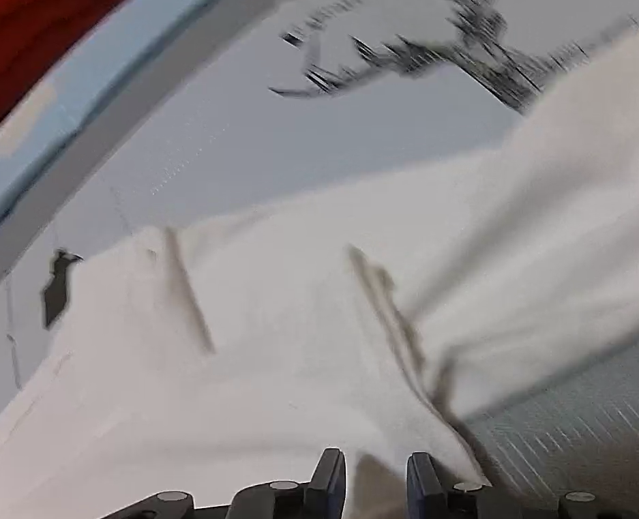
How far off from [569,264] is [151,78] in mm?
396

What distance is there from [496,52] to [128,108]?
31.8 centimetres

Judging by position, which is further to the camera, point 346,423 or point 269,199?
point 269,199

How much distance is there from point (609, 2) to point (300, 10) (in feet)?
0.749

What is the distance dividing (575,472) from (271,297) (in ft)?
0.511

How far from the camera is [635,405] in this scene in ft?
0.486

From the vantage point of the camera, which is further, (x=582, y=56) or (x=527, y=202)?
(x=582, y=56)

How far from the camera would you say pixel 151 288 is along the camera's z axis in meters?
0.291

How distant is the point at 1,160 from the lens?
0.513m

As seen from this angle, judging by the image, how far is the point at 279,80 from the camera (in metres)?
0.334

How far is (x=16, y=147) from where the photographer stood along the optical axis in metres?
0.505

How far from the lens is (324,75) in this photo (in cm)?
31.3

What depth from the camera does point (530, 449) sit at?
0.520ft

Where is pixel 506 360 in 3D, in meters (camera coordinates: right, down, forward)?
(0.069, 0.036, 0.178)

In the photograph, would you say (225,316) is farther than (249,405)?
Yes

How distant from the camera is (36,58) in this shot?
1.874ft

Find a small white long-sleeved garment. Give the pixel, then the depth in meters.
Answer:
(280, 365), 0.214 meters

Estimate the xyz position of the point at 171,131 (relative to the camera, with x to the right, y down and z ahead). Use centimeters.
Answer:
(-11.2, -9.9, 36.8)
